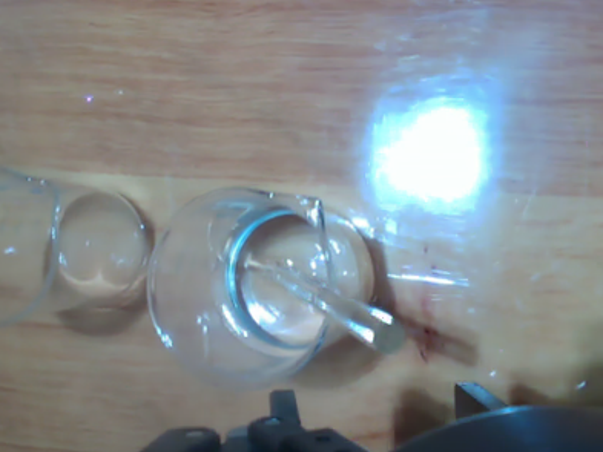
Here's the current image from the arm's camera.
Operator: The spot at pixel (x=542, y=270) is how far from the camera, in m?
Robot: It's 0.364 m away.
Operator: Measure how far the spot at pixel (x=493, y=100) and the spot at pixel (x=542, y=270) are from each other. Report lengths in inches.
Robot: Looks like 3.6 in.
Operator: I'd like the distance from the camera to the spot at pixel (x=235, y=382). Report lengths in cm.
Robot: 40.6 cm, roughly.
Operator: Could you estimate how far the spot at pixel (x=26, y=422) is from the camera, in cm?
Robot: It's about 44.7 cm away.
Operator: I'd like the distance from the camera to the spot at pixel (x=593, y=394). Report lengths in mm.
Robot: Around 356 mm.
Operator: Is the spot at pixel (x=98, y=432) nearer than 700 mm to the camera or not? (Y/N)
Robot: Y.
